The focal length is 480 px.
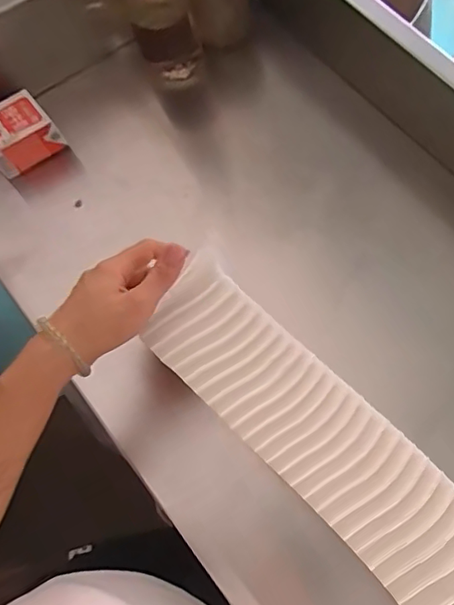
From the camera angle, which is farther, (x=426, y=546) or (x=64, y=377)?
(x=64, y=377)

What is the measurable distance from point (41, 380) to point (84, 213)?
29.8 cm

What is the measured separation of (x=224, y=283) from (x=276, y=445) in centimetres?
16.3

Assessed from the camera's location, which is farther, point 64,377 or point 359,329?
point 359,329

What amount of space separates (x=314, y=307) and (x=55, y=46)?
0.53 m

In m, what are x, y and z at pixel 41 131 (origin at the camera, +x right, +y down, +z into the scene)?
(-0.205, -0.197, 0.690)

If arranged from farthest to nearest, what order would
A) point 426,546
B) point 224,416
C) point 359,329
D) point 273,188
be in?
point 273,188 → point 359,329 → point 224,416 → point 426,546

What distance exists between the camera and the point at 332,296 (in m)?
0.56

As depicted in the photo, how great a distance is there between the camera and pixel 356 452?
1.207 ft

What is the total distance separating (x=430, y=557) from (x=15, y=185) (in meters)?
0.66

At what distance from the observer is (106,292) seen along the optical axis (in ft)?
1.44

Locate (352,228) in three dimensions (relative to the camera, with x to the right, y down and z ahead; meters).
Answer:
(0.166, -0.088, 0.595)

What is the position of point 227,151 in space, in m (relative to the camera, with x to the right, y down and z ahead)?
(0.016, -0.187, 0.666)

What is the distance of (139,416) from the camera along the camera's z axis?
590 mm

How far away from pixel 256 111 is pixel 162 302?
0.35m

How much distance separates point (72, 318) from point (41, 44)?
498 mm

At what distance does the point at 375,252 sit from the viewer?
0.59 m

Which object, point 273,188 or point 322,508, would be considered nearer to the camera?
point 322,508

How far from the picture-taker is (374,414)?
1.243 feet

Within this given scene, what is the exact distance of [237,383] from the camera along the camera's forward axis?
0.42 m

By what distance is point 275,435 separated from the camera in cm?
39.1

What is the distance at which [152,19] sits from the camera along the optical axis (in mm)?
702

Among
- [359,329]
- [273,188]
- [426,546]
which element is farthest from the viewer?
[273,188]
